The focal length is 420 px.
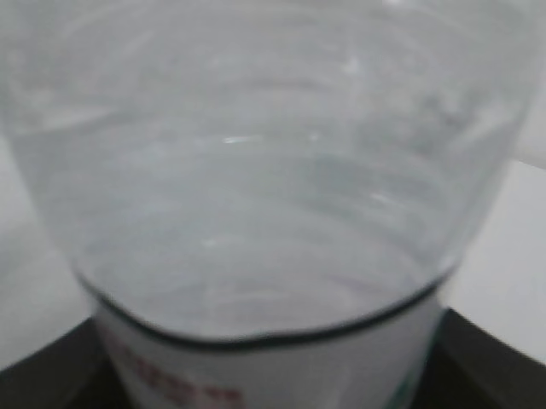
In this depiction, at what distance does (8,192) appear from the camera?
35.3 centimetres

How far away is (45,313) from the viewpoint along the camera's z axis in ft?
0.845

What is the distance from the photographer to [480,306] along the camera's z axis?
26.7cm

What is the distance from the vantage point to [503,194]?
1.186 ft

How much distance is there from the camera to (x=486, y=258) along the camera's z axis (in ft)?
0.990

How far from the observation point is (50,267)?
288mm

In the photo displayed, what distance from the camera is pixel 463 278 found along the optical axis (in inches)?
11.27

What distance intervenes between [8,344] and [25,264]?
0.214 ft

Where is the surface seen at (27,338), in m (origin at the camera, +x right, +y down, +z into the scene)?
(-0.143, 0.086, 0.243)

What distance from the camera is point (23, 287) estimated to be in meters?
0.273

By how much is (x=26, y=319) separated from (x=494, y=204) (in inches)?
13.83

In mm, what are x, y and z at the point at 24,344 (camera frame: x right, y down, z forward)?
(-143, 89, 240)

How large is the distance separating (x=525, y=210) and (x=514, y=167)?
0.216ft

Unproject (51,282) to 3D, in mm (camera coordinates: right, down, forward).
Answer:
(-146, 61, 277)

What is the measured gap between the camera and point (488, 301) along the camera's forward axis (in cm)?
27.0

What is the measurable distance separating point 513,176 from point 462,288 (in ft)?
0.526
